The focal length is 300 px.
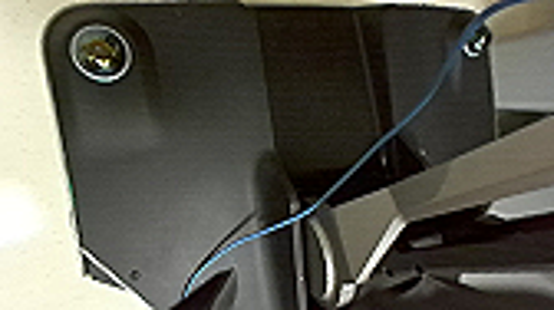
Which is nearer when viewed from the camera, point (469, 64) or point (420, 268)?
point (420, 268)

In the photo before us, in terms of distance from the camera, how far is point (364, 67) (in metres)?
0.465

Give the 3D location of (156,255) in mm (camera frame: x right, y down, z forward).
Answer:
(-132, 110, 328)

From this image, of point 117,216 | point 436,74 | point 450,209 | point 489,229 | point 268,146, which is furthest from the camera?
point 436,74

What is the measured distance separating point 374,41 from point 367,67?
0.039m

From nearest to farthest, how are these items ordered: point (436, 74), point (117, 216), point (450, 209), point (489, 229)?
point (450, 209) < point (489, 229) < point (117, 216) < point (436, 74)

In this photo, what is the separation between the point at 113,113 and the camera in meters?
0.313

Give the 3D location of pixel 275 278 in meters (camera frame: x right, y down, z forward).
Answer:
(-0.002, 0.151, 0.365)

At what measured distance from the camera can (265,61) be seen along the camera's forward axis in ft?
1.336

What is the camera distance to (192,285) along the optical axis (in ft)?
1.108

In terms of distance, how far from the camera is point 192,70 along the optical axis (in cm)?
33.9

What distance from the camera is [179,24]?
1.091ft

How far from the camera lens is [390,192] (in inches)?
10.88

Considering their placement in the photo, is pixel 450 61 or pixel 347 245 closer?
pixel 347 245

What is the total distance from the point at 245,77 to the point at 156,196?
0.170 m

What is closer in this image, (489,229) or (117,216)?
(489,229)

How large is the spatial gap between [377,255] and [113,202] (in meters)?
0.273

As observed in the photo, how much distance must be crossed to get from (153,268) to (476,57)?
578 mm

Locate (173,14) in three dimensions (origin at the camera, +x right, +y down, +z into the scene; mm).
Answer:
(-115, -155, 330)

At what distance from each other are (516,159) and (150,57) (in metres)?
0.337

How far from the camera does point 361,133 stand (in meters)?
0.457

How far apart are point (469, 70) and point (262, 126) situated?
38.1 cm

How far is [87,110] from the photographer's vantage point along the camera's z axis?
304 millimetres
